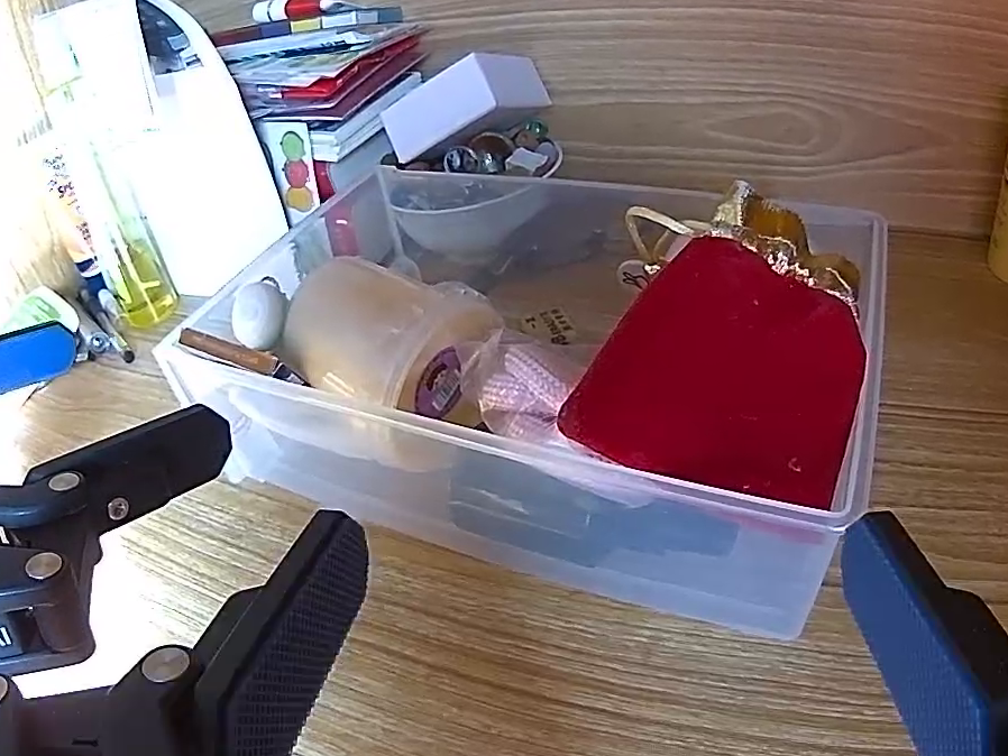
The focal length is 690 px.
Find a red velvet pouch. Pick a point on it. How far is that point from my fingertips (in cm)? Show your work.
Where the fingertips would meet: at (613, 524), depth ≈ 12.9 cm
Red velvet pouch: at (726, 378), depth ≈ 18.4 cm
Ahead = object depth − fingertip depth = 18.4 − 12.9 = 5.5 cm
Right of the fingertips ≈ 3.1 cm
Down from the fingertips ≈ -2.5 cm
Distance = √(ahead² + right² + down²) = √(5.5² + 3.1² + (-2.5)²) = 6.8 cm
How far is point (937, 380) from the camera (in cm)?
29.5
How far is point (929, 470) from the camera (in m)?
0.256
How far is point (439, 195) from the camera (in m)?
0.349
